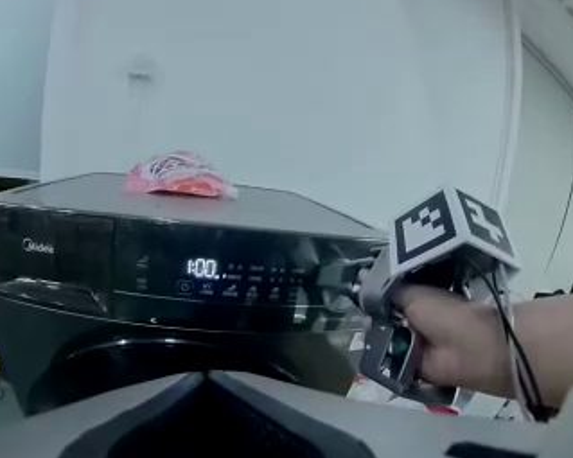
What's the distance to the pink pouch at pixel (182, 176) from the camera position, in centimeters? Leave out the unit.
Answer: 47.4
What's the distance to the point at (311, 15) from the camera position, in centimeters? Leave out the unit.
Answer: 95.6
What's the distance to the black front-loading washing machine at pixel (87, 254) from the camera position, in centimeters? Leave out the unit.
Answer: 24.8
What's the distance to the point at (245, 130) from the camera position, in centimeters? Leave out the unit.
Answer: 99.2
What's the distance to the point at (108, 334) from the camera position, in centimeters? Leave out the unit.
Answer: 27.3
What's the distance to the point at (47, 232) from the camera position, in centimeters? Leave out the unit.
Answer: 22.8
